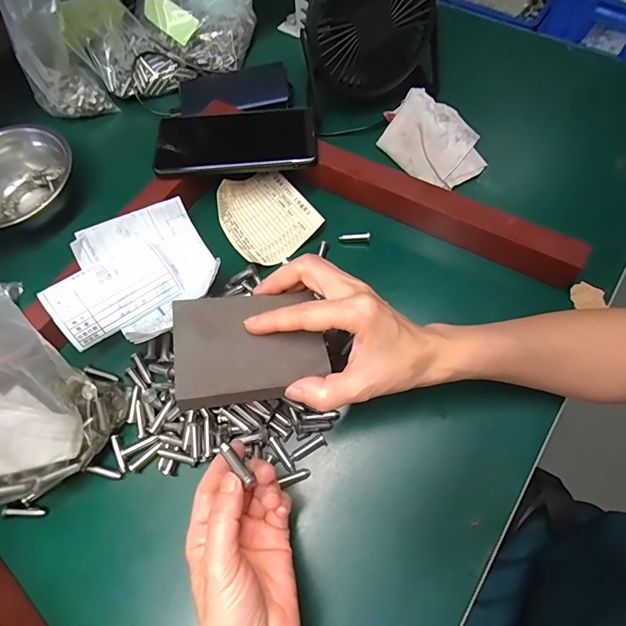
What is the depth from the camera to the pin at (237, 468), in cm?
25.4
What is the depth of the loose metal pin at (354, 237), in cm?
40.2
